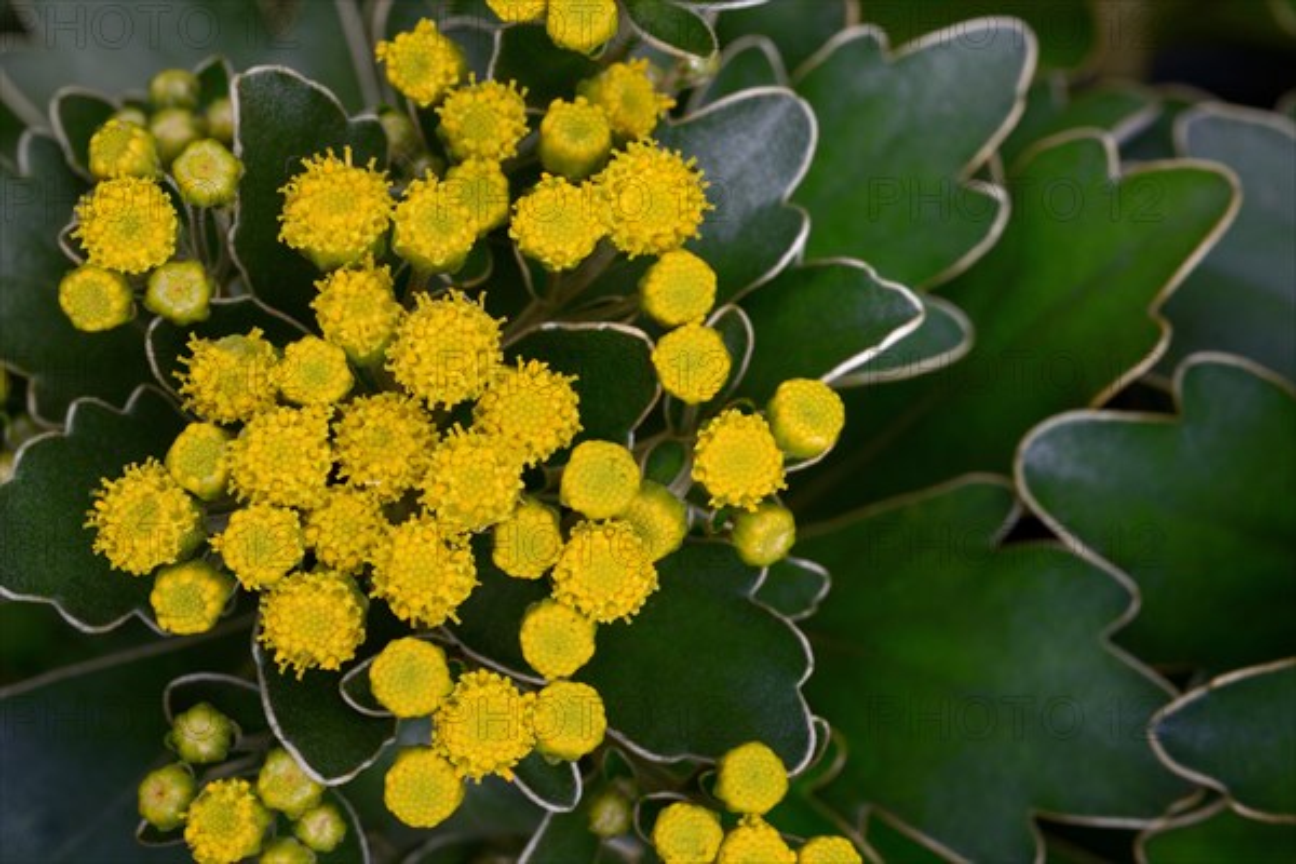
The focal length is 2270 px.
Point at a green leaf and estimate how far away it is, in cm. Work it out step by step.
Pixel: (1035, 318)
Edge pixels: (824, 508), (1212, 167)
Apparent size = √((1212 − 824)² + (508 − 167)²) = 517 px
Actual size ≈ 3.6 cm
Depth = focal length × actual size ÷ apparent size = 2270 × 3.6 ÷ 517 = 15.8 cm
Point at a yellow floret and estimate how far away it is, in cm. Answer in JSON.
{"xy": [335, 210], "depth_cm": 12.4}
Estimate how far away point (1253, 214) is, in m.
0.167
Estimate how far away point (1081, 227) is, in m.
0.159
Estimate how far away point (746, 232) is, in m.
0.138
